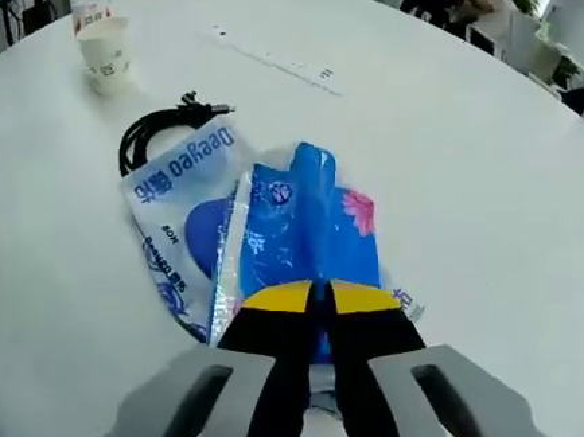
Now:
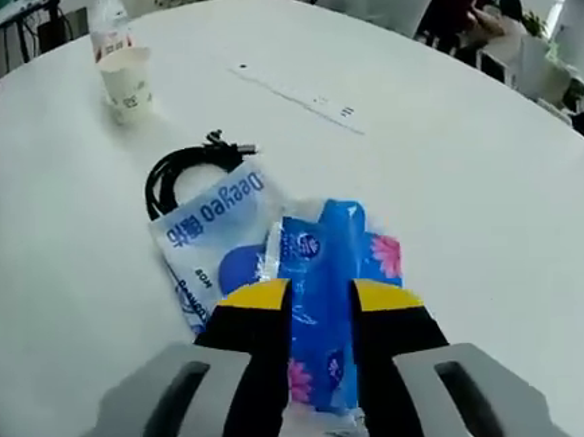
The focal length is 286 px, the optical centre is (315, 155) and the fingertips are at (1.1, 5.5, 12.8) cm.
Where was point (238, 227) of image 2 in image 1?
[207, 183]
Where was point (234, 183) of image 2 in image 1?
[204, 138]
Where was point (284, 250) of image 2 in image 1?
[254, 197]
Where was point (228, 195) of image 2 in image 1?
[196, 150]
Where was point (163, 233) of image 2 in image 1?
[131, 189]
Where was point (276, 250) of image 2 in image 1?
[245, 199]
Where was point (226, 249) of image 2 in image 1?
[193, 204]
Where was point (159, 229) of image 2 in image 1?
[128, 185]
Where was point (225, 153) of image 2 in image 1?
[199, 113]
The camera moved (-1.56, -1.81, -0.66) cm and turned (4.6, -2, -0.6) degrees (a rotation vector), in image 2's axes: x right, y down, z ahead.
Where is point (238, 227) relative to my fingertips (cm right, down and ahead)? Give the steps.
Same point in image 1: (207, 183)
Lens distortion: too large to triangulate
Depth: about 21.7 cm
Right of the camera: about -6.1 cm
Down from the camera: about 5.8 cm
Offset = (right, down, depth) - fingertips = (-6.1, 5.8, 21.7) - (1.1, 5.5, 12.8) = (-7.2, 0.3, 8.9) cm
Would closing now pinch that exact spot? no
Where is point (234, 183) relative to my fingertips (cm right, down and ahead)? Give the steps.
Same point in image 1: (204, 138)
Lens distortion: too large to triangulate
Depth: about 22.3 cm
Right of the camera: about -6.5 cm
Down from the camera: about 2.3 cm
Offset = (right, down, depth) - fingertips = (-6.5, 2.3, 22.3) - (1.1, 5.5, 12.8) = (-7.6, -3.2, 9.5) cm
Would closing now pinch that exact spot? no
